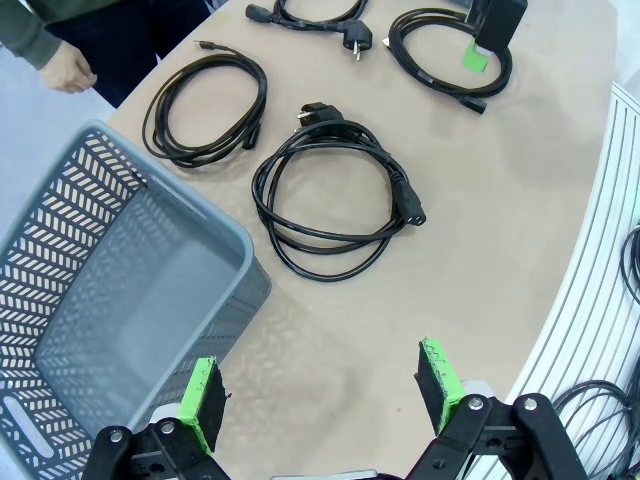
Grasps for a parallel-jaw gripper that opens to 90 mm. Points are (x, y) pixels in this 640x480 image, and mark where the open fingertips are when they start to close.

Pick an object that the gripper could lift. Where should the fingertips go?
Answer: [[138, 148], [174, 126]]

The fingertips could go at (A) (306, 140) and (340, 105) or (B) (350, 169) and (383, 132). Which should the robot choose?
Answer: B

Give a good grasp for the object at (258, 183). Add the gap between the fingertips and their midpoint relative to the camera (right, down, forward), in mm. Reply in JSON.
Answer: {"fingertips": [[329, 168], [359, 118]], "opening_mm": 72, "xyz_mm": [19, -126, 376]}

